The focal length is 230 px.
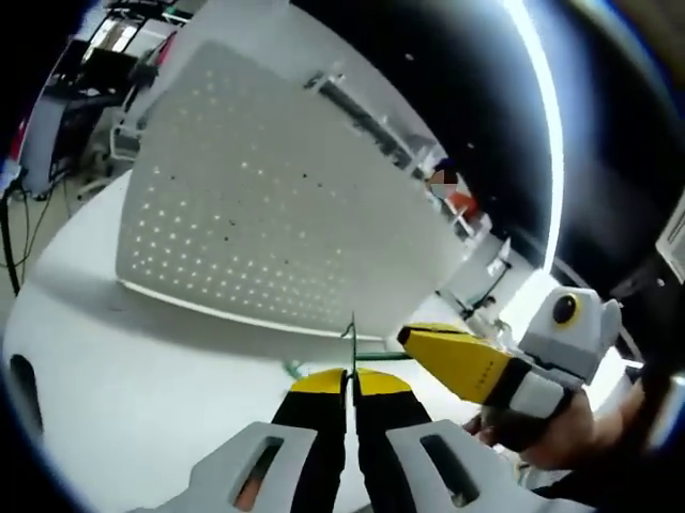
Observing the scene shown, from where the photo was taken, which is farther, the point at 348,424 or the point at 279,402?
the point at 348,424

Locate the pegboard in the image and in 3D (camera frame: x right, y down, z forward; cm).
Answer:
(268, 203), at (-10.4, -7.7, 28.4)

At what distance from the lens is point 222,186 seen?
0.794 ft

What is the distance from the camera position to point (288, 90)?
0.666 ft

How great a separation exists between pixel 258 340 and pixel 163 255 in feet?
0.736

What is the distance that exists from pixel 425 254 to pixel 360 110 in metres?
2.263

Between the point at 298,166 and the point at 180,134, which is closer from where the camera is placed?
the point at 180,134

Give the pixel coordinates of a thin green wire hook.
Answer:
(354, 348)

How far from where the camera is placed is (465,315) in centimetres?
209.1

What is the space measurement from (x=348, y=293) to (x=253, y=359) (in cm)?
22.9

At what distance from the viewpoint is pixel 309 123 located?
24.0cm

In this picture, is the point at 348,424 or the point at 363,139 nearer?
the point at 363,139

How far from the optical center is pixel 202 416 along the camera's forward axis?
195 mm

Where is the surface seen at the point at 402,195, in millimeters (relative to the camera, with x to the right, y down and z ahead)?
(96, -113, 367)

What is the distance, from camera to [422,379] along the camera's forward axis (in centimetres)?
60.0

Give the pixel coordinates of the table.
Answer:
[128,374]

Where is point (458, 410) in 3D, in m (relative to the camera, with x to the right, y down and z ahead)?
(0.359, 0.478, 0.546)

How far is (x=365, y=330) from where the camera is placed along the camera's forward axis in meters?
0.589

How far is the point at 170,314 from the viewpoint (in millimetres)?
280

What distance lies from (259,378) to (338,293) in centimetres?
22.4
